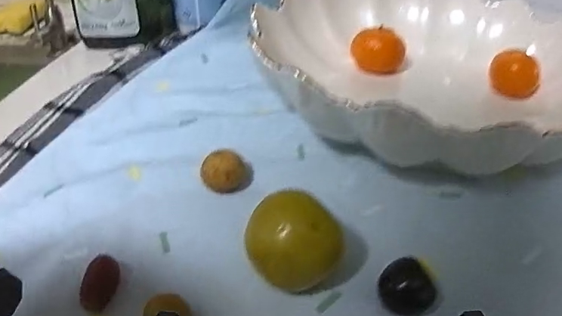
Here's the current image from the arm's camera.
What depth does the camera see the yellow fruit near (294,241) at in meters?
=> 0.205
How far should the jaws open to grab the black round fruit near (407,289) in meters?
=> 0.025
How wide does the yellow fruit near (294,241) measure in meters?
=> 0.046
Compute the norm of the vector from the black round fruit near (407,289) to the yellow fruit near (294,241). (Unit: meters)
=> 0.056
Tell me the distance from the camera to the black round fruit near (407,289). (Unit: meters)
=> 0.208
